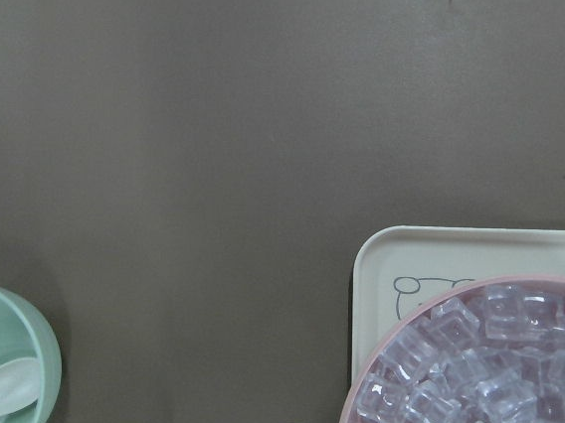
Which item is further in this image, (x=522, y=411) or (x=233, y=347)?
(x=233, y=347)

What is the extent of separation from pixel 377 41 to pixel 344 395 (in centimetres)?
26.2

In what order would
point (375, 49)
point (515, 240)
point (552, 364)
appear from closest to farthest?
point (552, 364), point (515, 240), point (375, 49)

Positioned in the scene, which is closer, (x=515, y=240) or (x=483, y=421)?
(x=483, y=421)

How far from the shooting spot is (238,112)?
356 mm

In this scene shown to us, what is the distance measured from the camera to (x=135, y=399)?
344 mm

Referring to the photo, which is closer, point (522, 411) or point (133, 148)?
point (522, 411)

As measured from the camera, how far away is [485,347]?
24.8 centimetres

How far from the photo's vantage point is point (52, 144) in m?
0.372

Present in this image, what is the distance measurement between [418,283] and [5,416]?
1.041 ft

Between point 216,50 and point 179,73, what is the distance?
3.5 centimetres

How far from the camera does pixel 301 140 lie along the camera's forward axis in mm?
347

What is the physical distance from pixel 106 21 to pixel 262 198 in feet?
0.643

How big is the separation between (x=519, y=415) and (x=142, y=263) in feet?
0.879

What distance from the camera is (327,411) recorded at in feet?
1.066

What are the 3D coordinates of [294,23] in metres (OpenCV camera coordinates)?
(0.010, -0.147, 0.356)

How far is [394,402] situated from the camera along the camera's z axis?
25.0 centimetres

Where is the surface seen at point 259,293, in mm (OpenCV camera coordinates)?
(-17, 60, 340)

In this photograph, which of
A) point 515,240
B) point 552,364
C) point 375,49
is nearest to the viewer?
point 552,364

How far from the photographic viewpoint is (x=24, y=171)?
0.373m

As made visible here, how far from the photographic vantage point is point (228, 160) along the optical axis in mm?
353

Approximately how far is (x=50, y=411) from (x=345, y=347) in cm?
21.0

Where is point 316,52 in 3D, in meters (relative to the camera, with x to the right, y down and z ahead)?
(0.026, -0.123, 0.352)
